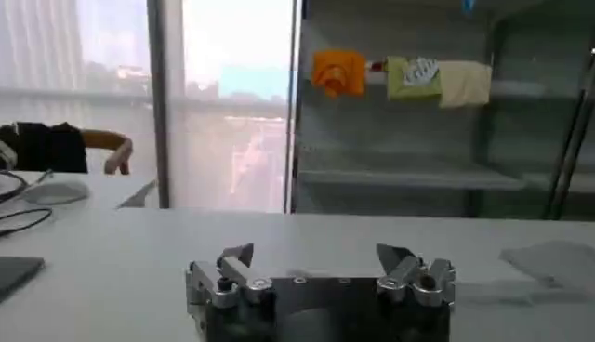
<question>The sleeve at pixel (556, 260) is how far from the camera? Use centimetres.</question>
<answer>around 48 cm</answer>
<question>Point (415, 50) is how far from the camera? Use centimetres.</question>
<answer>around 143 cm</answer>
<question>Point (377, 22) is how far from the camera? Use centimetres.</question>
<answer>around 139 cm</answer>
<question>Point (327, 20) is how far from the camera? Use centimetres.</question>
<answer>around 138 cm</answer>
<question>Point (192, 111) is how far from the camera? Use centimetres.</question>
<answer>around 164 cm</answer>
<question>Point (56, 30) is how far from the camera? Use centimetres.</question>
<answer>around 153 cm</answer>
